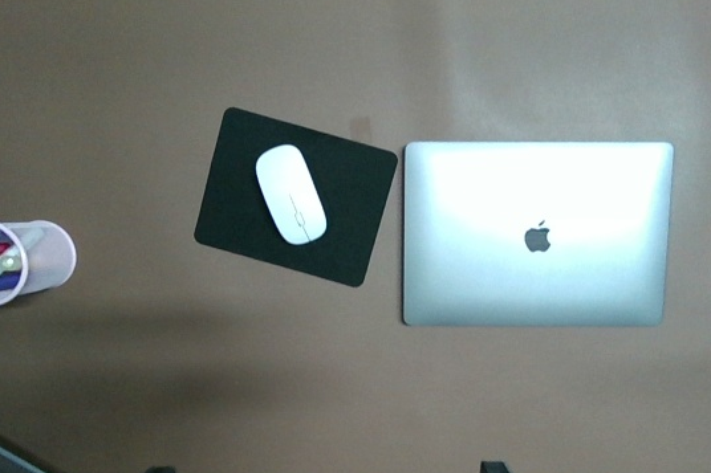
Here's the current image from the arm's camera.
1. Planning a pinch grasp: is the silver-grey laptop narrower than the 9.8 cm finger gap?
no
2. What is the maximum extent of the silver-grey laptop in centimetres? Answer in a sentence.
The overall length of the silver-grey laptop works out to 30.0 cm.
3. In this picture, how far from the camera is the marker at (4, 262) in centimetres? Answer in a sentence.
The range from the camera to the marker at (4, 262) is 50.9 cm.
